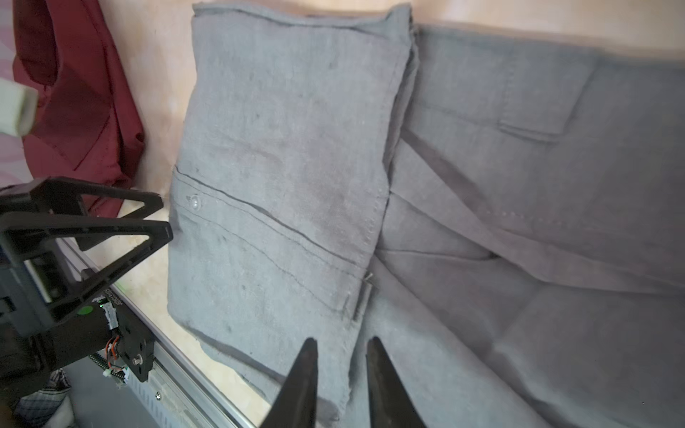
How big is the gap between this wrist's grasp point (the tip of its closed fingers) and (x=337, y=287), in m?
0.045

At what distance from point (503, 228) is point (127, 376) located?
1.650 ft

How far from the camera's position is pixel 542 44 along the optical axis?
101 millimetres

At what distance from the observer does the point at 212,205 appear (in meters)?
0.177

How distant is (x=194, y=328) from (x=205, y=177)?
5.56 inches

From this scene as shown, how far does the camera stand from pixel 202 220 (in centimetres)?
18.8

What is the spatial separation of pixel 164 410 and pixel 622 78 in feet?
1.601

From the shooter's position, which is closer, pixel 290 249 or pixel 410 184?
pixel 410 184

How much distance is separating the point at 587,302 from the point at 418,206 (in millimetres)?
80

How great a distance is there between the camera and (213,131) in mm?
171

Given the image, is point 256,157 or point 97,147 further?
point 97,147

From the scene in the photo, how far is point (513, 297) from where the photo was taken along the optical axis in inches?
4.54

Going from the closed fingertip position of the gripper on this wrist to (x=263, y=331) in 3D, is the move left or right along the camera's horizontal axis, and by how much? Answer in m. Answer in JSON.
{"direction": "left", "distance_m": 0.054}

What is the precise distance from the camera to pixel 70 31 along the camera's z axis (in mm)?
243

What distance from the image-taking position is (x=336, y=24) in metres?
0.120

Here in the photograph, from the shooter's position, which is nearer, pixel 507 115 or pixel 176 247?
pixel 507 115

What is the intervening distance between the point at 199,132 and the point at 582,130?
22.2 cm

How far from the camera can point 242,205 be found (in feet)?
0.530

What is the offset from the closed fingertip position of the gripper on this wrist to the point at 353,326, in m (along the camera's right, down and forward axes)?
(0.008, 0.011, 0.046)

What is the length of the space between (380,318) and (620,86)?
0.139 m

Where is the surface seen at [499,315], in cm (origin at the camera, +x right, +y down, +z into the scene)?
(7.8, 4.6, 11.8)

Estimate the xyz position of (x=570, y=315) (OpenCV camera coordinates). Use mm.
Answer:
(102, 42, 106)

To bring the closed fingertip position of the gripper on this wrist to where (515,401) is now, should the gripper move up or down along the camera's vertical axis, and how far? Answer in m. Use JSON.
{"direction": "down", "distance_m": 0.031}

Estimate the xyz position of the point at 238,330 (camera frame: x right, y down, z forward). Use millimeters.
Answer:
(-80, 85, 188)

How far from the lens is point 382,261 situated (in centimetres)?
13.5

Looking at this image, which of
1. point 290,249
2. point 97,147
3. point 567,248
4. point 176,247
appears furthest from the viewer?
point 97,147

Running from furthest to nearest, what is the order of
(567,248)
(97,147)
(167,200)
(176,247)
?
1. (97,147)
2. (167,200)
3. (176,247)
4. (567,248)
